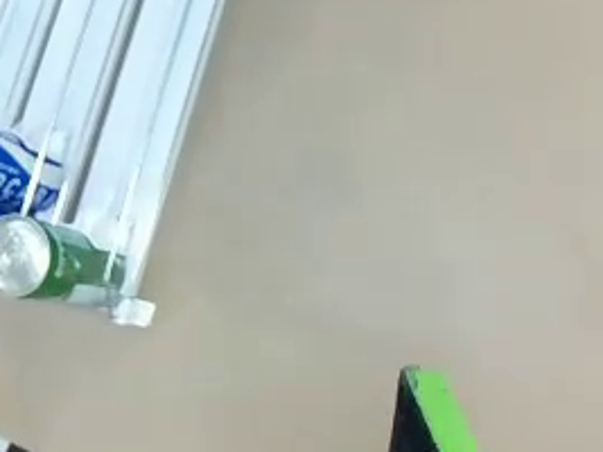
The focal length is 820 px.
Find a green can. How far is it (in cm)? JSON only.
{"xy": [30, 258], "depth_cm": 49.6}
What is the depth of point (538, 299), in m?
0.526
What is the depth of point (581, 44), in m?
0.553
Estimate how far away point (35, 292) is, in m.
0.496
